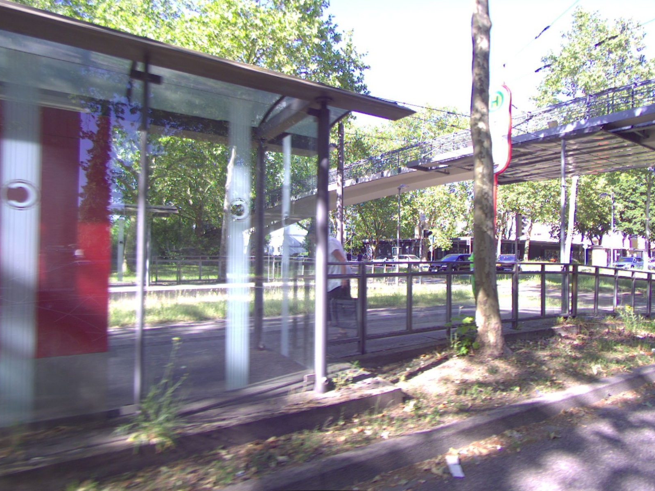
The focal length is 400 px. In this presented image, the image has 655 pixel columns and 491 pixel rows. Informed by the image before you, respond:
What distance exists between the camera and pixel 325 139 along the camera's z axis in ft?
10.7

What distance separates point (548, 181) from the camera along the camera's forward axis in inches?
1946

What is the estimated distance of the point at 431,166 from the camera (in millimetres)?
18719

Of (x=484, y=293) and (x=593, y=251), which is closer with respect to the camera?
(x=484, y=293)

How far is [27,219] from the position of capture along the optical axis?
7.94 feet

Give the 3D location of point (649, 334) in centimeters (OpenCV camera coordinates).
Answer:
(517, 138, 644)

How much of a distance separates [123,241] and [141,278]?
27 centimetres

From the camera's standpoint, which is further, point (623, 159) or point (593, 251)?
point (593, 251)

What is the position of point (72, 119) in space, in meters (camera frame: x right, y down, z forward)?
(-1.64, -0.78, 2.59)

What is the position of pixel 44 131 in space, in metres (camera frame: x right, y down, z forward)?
(-1.75, -0.67, 2.49)

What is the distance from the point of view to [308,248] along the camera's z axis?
3.14 m

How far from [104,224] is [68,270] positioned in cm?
37

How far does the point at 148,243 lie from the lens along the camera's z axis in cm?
260

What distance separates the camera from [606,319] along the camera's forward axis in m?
6.68

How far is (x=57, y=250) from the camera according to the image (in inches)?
100

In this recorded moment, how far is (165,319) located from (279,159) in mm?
5377

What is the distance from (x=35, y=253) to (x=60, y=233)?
0.18 m

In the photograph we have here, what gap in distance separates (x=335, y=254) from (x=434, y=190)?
1893 inches

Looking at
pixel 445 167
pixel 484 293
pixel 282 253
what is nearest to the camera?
pixel 282 253

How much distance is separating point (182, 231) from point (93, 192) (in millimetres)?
35874

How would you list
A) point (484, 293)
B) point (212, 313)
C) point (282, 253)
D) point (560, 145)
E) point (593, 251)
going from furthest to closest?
point (593, 251)
point (212, 313)
point (560, 145)
point (484, 293)
point (282, 253)

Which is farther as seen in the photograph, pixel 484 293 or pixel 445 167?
pixel 445 167

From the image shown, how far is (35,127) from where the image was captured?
8.08 ft
